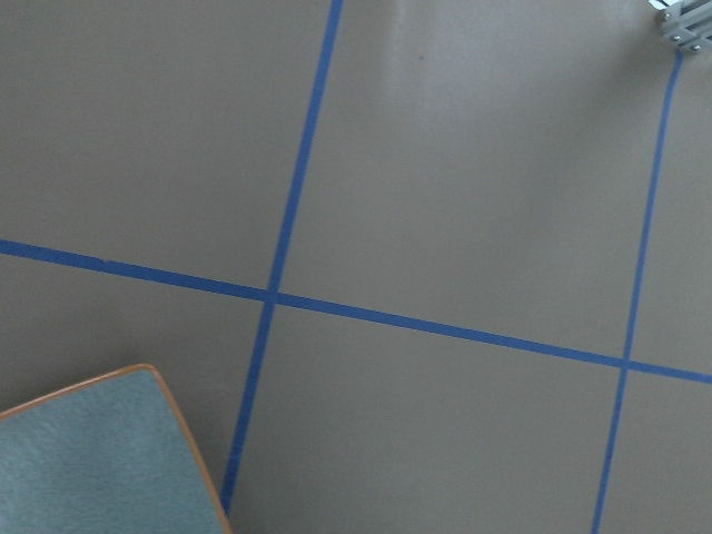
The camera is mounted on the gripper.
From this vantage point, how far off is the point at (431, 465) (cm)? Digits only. 49.2
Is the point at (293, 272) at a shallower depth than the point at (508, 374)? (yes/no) yes
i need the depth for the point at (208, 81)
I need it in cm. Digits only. 42.4
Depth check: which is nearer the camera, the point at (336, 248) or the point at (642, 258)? point at (336, 248)
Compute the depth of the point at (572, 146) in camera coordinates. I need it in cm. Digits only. 54.9
